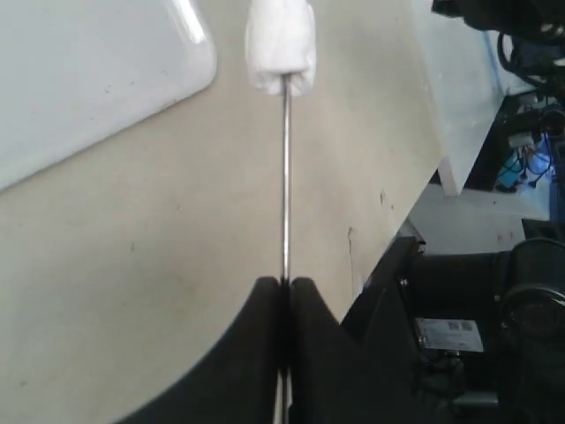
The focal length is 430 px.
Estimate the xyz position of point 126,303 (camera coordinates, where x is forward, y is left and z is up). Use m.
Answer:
(0.225, 0.079, -0.057)

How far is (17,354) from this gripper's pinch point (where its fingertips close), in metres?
0.13

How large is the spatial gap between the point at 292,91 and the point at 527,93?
5.255 ft

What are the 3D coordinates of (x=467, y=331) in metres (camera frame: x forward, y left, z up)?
(0.442, -0.188, -0.140)

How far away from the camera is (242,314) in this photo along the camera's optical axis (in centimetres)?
9.4

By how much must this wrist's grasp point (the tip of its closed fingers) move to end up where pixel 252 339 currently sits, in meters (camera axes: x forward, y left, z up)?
(-0.037, 0.007, 0.004)

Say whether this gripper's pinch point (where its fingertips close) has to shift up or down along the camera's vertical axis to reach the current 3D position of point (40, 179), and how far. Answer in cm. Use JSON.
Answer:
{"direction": "up", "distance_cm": 3.8}

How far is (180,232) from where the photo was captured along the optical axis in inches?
10.31

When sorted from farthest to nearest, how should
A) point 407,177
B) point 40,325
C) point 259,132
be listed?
point 407,177 → point 259,132 → point 40,325

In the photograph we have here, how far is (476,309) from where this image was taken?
427mm

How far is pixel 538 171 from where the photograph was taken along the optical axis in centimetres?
155.3

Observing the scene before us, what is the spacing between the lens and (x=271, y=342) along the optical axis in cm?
8.4

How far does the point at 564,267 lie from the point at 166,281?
1.182 feet

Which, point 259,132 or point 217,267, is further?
point 259,132

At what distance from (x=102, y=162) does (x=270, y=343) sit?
178 millimetres

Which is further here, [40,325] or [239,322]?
[40,325]

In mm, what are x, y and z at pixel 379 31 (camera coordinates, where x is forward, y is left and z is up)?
(617, -138, 227)

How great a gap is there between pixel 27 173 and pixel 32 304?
0.06m

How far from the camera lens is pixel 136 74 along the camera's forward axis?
0.25 meters

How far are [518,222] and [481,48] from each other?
612 mm

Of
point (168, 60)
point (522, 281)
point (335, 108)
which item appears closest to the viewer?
point (168, 60)

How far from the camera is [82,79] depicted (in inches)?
8.89

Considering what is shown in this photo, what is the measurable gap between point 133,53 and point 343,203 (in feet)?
0.84

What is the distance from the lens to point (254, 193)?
327mm

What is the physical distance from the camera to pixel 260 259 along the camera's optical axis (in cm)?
32.0

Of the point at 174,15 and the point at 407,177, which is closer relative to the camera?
the point at 174,15

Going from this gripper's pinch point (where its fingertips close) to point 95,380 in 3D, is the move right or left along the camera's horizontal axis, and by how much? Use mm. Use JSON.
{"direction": "left", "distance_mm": 88}
